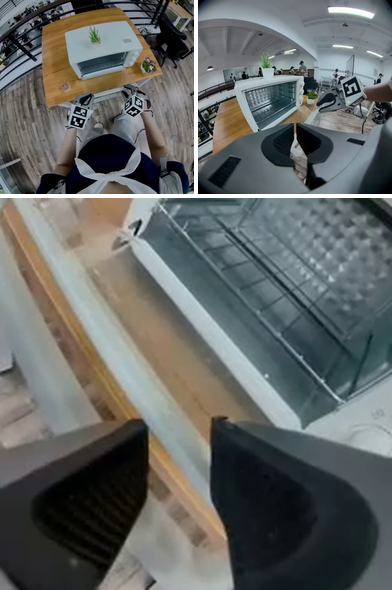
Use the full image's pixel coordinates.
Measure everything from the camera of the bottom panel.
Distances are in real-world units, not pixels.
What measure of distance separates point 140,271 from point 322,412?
28.2 cm

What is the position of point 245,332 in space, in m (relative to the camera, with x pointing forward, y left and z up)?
(0.353, -0.065, 0.075)

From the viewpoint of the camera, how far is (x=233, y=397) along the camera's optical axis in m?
0.330

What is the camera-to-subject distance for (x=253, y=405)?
0.337 meters

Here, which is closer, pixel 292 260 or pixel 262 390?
pixel 262 390

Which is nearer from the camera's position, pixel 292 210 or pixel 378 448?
pixel 378 448

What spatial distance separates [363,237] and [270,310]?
0.620ft

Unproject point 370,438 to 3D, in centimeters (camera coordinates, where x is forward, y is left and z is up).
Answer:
(25.1, -15.8, -5.0)

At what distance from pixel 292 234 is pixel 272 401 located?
29.7 centimetres

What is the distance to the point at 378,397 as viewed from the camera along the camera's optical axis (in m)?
0.238

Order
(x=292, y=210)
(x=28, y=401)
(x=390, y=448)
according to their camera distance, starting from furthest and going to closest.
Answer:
(x=28, y=401) > (x=292, y=210) > (x=390, y=448)

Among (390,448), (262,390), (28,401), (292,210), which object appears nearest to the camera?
(390,448)

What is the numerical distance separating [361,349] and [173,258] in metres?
0.293

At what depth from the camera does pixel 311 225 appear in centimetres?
38.6

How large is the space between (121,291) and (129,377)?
0.226m

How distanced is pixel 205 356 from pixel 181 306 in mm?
66

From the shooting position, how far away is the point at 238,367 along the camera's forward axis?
32.0 cm

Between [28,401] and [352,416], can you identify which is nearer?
[352,416]

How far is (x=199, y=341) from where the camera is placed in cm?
34.1

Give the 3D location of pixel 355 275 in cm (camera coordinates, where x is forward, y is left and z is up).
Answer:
(39.5, -26.3, 17.3)

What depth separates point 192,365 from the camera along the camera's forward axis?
0.322 metres

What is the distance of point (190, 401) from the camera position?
302mm

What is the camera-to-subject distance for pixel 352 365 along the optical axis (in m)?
0.342
